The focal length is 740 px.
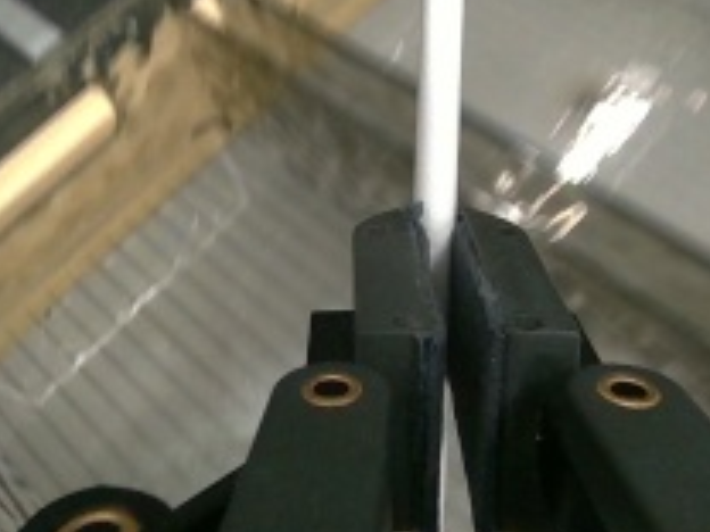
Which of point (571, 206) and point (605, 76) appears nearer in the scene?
point (571, 206)

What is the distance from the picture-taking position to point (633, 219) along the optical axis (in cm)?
19.1

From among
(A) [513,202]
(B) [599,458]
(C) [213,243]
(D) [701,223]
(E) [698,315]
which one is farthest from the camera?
(C) [213,243]

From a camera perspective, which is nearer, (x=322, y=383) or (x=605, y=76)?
(x=322, y=383)

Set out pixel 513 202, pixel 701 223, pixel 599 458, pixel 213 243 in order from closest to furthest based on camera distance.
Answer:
pixel 599 458, pixel 513 202, pixel 701 223, pixel 213 243

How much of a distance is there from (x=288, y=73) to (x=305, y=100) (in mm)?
10

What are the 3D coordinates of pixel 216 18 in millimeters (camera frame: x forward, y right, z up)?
(267, -51, 91)

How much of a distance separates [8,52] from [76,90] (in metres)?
1.253

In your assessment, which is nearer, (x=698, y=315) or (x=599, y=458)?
(x=599, y=458)

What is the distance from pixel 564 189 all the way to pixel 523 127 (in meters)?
0.110

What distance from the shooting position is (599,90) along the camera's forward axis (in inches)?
11.90

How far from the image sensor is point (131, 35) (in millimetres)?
263

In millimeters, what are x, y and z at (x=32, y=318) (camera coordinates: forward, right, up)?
(293, -126, -20)

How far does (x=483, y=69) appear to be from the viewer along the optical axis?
318mm

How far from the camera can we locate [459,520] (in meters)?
0.236

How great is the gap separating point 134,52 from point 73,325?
10.7 cm

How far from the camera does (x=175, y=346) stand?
0.916 feet

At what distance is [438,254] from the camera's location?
0.334 ft

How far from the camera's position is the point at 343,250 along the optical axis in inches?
11.21

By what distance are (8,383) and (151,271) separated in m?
0.067

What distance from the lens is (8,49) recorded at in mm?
1351

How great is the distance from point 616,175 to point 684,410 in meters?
0.232

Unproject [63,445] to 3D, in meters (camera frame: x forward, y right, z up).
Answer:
(0.271, -0.105, -0.064)
